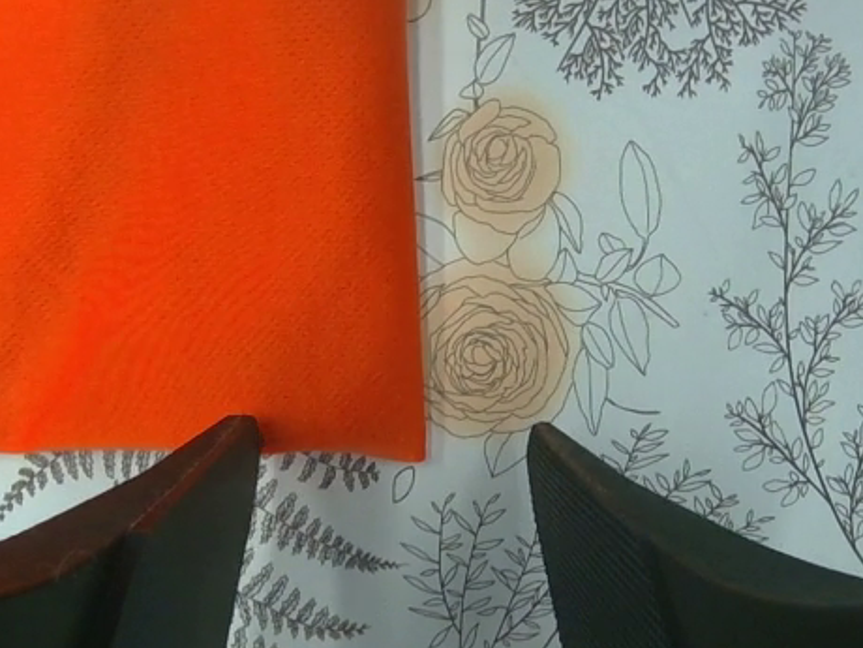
fingertip distance (the cloth at pixel <111, 173>) - 8.2 cm
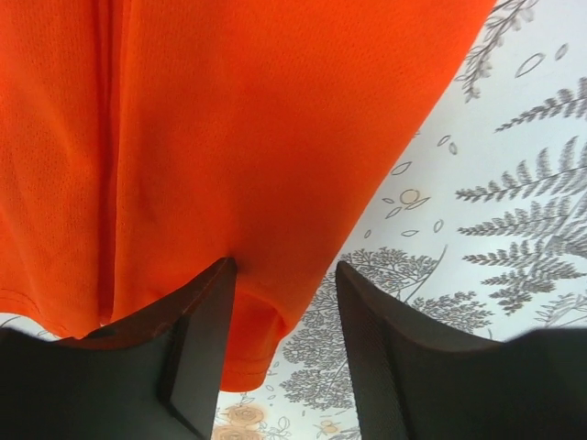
fingertip distance (the orange cloth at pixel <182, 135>) - 6.5 cm
